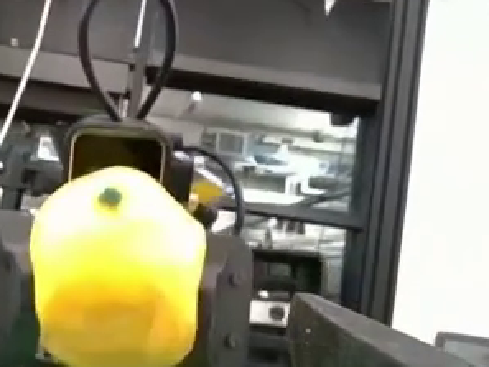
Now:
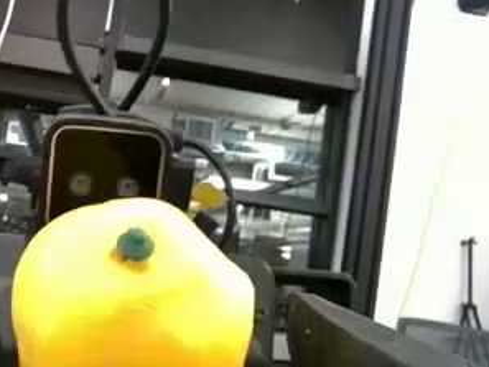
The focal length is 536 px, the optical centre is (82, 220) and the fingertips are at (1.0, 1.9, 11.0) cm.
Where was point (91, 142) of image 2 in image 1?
[107, 147]
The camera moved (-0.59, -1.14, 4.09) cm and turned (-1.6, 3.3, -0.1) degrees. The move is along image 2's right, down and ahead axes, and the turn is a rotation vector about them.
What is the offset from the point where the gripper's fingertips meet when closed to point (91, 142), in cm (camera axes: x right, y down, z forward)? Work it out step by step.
Match in image 1: (107, 147)
Lens distortion: small
Without the rotation = (107, 147) rotated by (1.6, -3.3, 0.1) degrees = (76, 132)
Parallax in x = 76 - 91 = -15 px
Pixels from centre = 76 - 82 = -6 px
Depth = (focal length * move right - pixels from centre * move ahead) / parallax = (536 * (-0.59) - (-6) * 4.09) / (-15) = (-316.24 - (-24.54)) / (-15) = -291.7 / (-15) = 19.4 cm
Right of the camera = (x - centre x) * depth / focal length = (91 - 82) * 19.4 / 536 = 0.3 cm
Down from the camera = (y - centre y) * depth / focal length = (142 - 220) * 19.4 / 536 = -2.8 cm
From the fingertips = (right, down, depth) - fingertips = (0.3, -2.8, 19.4) - (1.0, 1.9, 11.0) = (-0.7, -4.7, 8.4) cm
Would closing now pinch that exact spot? no
